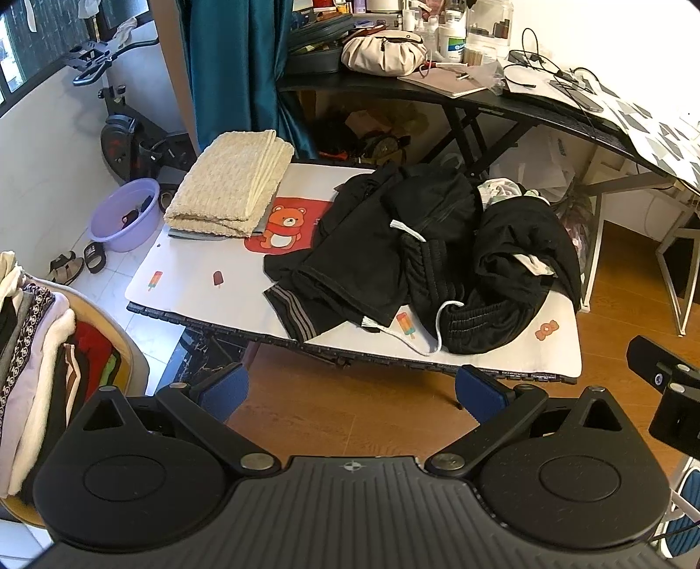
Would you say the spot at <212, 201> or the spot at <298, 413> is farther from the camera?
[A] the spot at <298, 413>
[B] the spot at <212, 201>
[A] the spot at <298, 413>
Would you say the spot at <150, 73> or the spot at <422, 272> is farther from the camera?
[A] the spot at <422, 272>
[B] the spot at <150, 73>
[B] the spot at <150, 73>
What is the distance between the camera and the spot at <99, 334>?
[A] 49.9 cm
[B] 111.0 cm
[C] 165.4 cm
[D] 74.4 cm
[A] 49.9 cm
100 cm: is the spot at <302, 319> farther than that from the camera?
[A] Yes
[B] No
[B] No
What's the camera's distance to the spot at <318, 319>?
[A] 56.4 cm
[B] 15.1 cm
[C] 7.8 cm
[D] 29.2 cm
[A] 56.4 cm
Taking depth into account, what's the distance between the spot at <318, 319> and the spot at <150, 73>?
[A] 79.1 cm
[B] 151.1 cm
[B] 151.1 cm
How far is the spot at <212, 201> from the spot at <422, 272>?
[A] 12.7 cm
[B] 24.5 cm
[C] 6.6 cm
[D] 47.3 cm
[D] 47.3 cm
